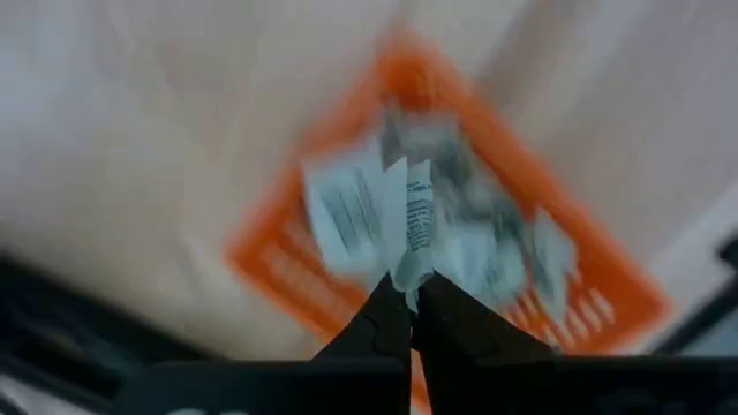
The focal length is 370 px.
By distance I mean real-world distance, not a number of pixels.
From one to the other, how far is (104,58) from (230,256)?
11.5 cm

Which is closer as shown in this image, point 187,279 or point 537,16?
point 537,16

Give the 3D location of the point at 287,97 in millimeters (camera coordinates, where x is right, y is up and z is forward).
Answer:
(-41, 55, 181)

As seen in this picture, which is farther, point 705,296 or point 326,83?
point 705,296

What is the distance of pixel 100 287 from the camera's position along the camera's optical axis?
8.74 inches

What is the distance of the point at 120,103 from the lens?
0.185 metres

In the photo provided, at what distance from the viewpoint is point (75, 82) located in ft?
0.599

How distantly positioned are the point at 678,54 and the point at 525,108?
0.228 feet

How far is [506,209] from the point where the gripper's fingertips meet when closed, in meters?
0.095

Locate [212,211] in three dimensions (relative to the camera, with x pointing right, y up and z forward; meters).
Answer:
(-0.087, 0.000, 0.203)

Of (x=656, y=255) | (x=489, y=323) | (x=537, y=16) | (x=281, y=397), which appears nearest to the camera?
(x=281, y=397)

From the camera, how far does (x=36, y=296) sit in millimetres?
215

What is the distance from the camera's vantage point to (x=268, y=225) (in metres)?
0.201

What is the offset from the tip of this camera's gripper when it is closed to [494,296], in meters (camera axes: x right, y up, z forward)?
(0.047, -0.021, 0.066)

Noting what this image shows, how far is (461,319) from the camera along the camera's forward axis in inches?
2.80

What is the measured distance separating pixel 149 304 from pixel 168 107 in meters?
0.120

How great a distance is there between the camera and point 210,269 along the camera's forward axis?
215mm

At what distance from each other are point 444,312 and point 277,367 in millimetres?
46

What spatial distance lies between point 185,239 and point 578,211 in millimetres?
213

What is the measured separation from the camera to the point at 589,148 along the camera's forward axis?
0.182 m

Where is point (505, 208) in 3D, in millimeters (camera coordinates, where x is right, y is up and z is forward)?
(66, 2, 183)

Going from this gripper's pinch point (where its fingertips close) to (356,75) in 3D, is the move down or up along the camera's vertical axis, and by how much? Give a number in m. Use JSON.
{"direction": "up", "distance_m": 0.083}

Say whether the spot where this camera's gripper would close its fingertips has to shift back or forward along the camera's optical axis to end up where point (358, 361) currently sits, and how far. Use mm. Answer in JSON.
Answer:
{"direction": "back", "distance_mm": 74}

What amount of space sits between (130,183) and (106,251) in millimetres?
47

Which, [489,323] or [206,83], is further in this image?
[206,83]

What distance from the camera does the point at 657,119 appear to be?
0.578ft

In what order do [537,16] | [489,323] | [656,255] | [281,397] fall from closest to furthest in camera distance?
[281,397], [489,323], [537,16], [656,255]
